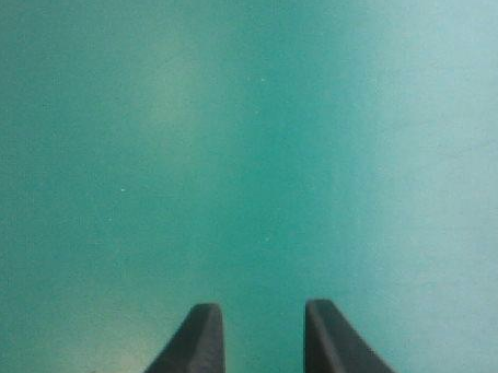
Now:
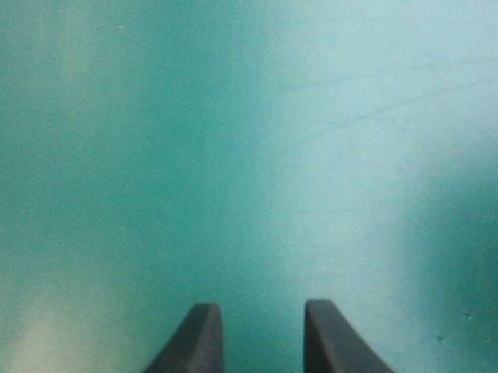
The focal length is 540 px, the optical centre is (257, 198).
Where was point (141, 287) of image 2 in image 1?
[282, 289]
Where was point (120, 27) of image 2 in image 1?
[263, 84]
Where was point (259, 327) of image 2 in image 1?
[383, 326]
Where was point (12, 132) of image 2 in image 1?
[181, 167]
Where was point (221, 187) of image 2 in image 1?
[347, 209]
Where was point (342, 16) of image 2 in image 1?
[449, 66]
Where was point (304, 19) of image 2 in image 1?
[416, 69]
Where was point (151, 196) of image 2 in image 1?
[289, 216]
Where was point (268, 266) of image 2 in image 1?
[389, 275]
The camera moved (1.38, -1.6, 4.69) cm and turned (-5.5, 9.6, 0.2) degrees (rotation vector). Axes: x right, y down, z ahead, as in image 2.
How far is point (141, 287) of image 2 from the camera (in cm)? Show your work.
Match in image 1: (282, 289)
Lens distortion: small
With the camera's turn undone = (282, 289) rotated by (5.5, -9.6, -0.2) degrees = (192, 237)
Shift in x = 192 − 141 = 51 px
Pixels from centre = 192 − 257 = -65 px
Depth = (focal length × move right − pixels from centre × move ahead) ÷ shift = (540 × 1.38 − (-65) × 4.69) ÷ 51 = (745.2 − (-304.85)) ÷ 51 = 1050.05 ÷ 51 = 20.6 cm
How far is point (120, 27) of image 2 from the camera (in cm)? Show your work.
Match in image 1: (263, 84)
Lens distortion: small
With the camera's turn undone = (263, 84) rotated by (5.5, -9.6, -0.2) degrees = (170, 27)
Shift in x = 170 − 120 = 50 px
Pixels from centre = 170 − 257 = -87 px
Depth = (focal length × move right − pixels from centre × move ahead) ÷ shift = (540 × 1.38 − (-87) × 4.69) ÷ 50 = (745.2 − (-408.03)) ÷ 50 = 1153.23 ÷ 50 = 23.1 cm
